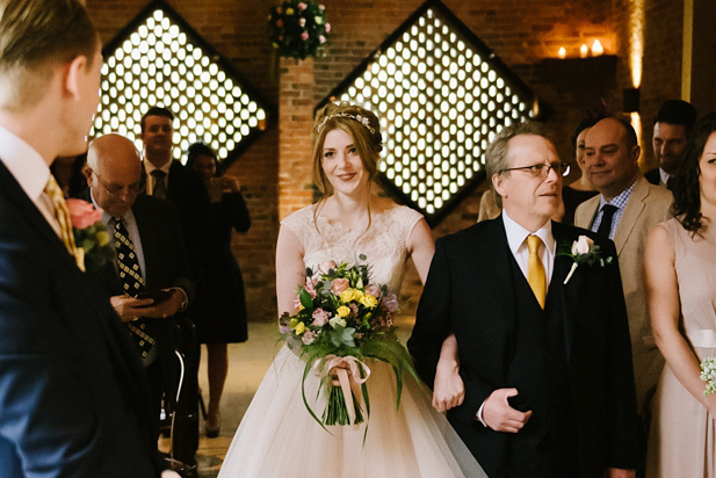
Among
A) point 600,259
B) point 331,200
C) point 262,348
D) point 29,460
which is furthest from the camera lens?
point 262,348

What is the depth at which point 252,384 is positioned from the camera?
25.4 feet

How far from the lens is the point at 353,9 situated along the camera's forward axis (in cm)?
1059

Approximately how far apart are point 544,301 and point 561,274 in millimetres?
81

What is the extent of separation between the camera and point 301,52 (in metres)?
9.91

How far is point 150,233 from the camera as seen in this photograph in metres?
4.05

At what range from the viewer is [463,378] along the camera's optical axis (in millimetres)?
2891

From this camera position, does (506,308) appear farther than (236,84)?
No

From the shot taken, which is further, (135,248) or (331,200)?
(135,248)

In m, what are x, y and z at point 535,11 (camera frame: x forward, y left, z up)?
(10.80, -1.74, 2.23)

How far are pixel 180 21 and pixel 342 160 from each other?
765 cm

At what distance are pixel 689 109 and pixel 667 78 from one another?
453 cm

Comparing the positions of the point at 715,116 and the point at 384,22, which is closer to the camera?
the point at 715,116

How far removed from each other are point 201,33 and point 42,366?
946 cm

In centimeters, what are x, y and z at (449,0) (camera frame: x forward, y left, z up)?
(1073, -89, 233)

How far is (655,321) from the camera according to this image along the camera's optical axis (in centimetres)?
301

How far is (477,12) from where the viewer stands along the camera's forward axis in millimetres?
10749

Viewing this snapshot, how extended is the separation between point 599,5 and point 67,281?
32.9 feet

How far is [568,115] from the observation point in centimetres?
1083

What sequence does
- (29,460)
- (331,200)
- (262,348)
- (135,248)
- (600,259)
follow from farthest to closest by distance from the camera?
(262,348) → (135,248) → (331,200) → (600,259) → (29,460)

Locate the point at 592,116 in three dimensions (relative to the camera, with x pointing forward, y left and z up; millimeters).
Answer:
(4503, -961, 499)

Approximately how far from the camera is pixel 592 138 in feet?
14.1

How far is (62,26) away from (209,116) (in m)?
9.13
